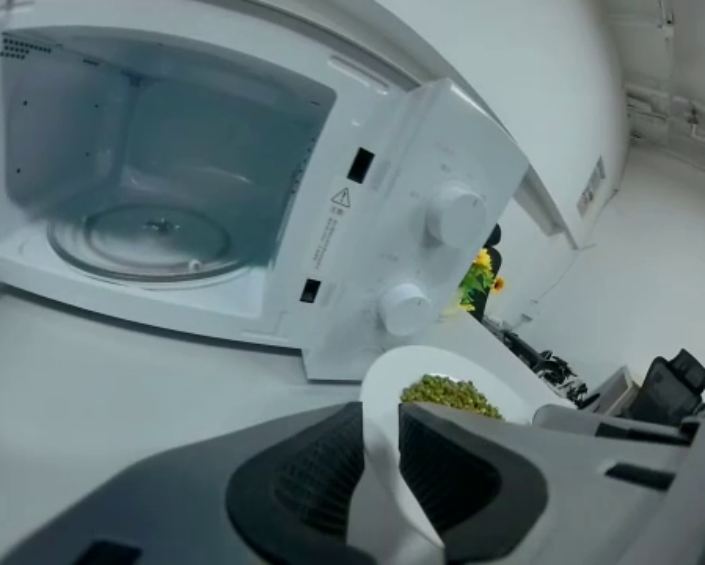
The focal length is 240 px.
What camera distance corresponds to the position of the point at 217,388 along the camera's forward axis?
169 mm

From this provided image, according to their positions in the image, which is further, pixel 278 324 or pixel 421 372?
pixel 278 324

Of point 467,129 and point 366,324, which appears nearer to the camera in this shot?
point 467,129

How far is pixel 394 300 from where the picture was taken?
0.161 metres

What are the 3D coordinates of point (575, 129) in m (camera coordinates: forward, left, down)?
(1.025, -1.455, -1.060)

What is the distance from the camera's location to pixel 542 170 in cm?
111.4

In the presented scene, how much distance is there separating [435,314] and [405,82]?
178mm

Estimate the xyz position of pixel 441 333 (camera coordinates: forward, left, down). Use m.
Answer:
(0.414, -0.165, 0.095)

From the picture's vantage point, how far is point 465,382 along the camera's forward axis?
0.152 metres

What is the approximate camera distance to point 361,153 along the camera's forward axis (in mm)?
146

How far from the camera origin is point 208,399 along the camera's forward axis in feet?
0.518

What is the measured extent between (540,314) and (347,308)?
304.4 centimetres

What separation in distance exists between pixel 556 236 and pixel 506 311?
2.987ft

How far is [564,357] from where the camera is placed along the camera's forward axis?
193.3 centimetres

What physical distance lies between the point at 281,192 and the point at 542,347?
9.931 ft

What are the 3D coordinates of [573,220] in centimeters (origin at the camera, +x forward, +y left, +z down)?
(160.0, -199.9, -59.4)

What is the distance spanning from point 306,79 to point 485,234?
0.163m

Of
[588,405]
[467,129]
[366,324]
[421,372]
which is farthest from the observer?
[588,405]

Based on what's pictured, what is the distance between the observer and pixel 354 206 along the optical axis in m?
0.164

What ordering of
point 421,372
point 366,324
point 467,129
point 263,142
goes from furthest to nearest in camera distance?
point 263,142 → point 366,324 → point 421,372 → point 467,129

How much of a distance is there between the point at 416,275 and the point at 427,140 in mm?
90

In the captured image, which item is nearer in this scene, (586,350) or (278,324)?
(278,324)

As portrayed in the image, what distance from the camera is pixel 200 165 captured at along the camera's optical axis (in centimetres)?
32.6
